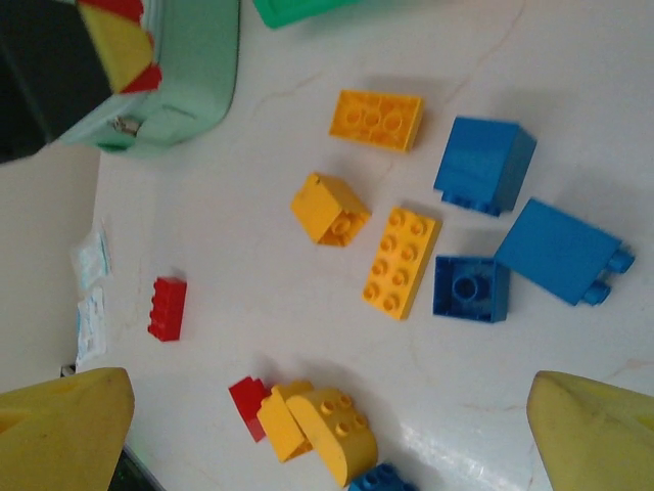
If this photo were flipped upside down, would the yellow slope lego at (339, 434) appear above the blue square brick at (471, 285)?
yes
Is the blue lego at (488, 152) the wrong answer to 'which is more to the left in this image, the blue lego at (488, 152) or the yellow slope lego at (339, 434)?'
yes
If things can only be pushed leftward in the camera's view, which of the yellow slope lego at (339, 434) or the blue lego at (488, 152) should be pushed to widen the gap between them?
the yellow slope lego
I want to add a text label beside the blue square brick at (471, 285) on its side facing the gripper. Should it go to the right or left of the blue square brick at (471, 285)?
left
